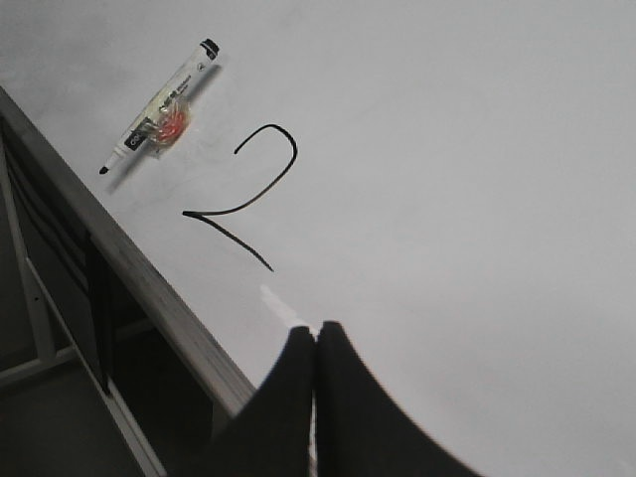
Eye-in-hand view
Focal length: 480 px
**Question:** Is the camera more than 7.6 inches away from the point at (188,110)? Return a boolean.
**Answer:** true

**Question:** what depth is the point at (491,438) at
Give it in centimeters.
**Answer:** 22.4 centimeters

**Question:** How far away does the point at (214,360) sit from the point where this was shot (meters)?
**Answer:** 0.294 meters

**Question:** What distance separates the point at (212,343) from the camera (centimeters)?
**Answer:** 30.2 centimeters

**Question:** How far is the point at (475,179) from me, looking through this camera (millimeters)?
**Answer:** 268 millimeters

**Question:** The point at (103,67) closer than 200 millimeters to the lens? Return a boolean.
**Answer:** false

